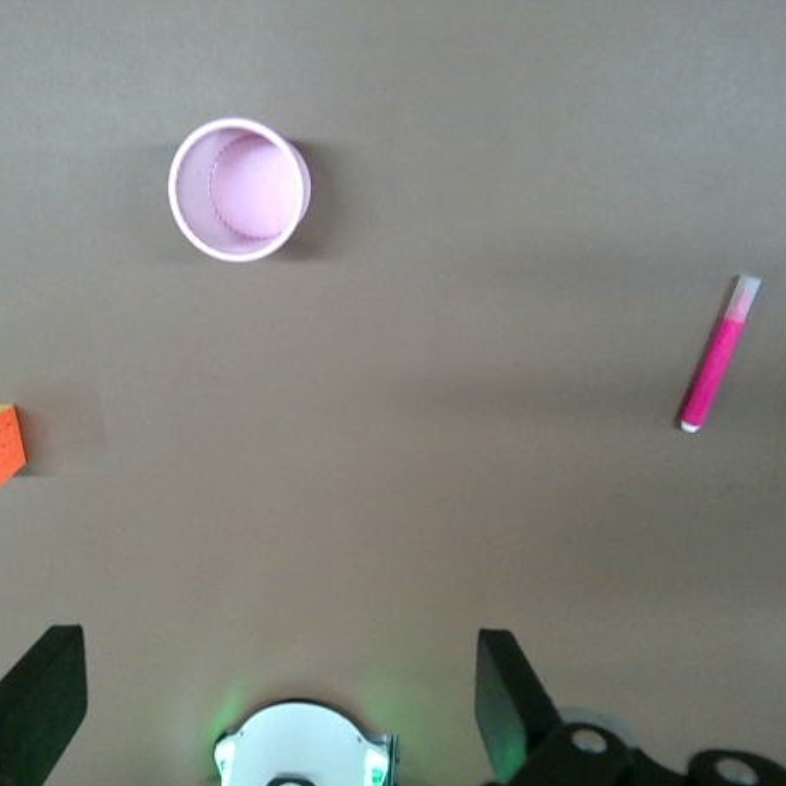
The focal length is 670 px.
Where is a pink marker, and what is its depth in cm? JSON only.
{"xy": [718, 350], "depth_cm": 54.3}
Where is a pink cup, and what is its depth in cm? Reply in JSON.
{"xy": [241, 191], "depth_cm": 52.4}
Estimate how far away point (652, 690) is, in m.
0.671
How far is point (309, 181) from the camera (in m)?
0.515
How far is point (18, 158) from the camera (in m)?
0.530
